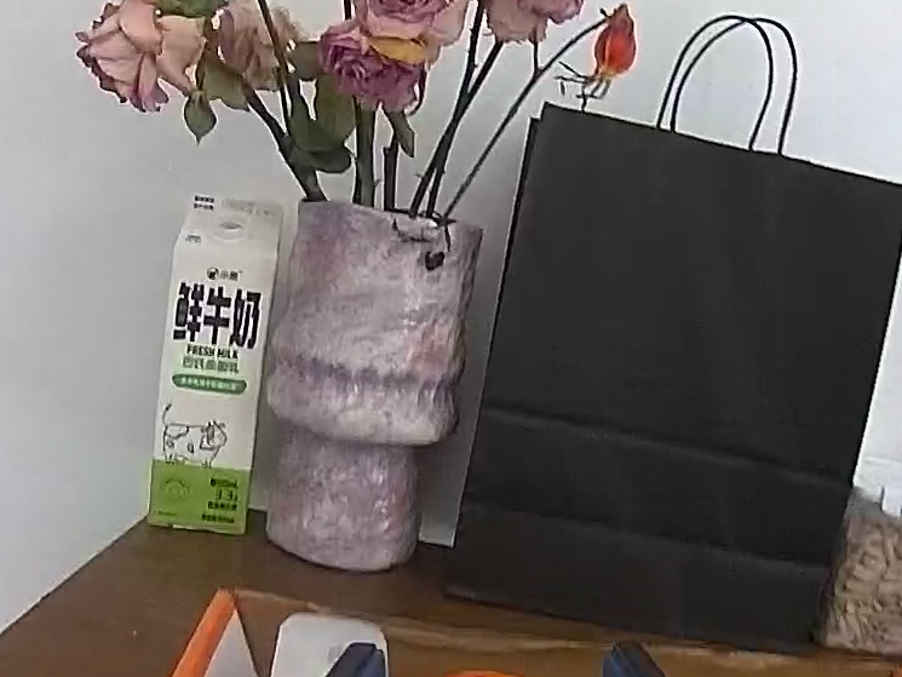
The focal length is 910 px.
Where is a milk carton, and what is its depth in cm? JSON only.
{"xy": [225, 252], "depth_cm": 58.8}
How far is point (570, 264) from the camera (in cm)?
57.1
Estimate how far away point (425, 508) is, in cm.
67.7
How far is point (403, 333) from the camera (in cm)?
57.0
